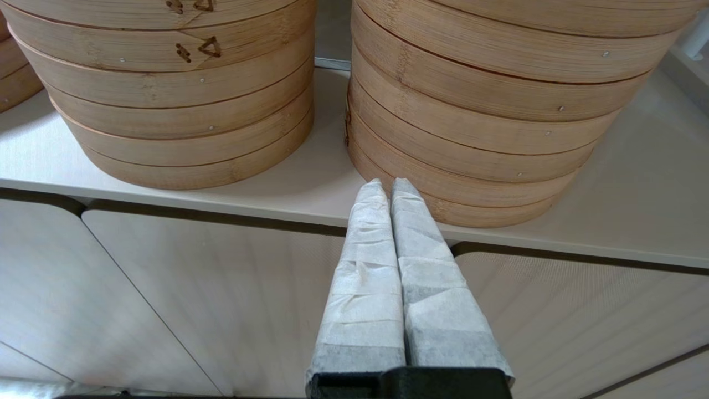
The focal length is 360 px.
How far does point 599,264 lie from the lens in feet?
1.080

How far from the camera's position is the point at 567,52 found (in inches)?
7.94

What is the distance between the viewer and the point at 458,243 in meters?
0.340

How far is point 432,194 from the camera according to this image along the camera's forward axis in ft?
0.986

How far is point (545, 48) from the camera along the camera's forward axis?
0.660ft
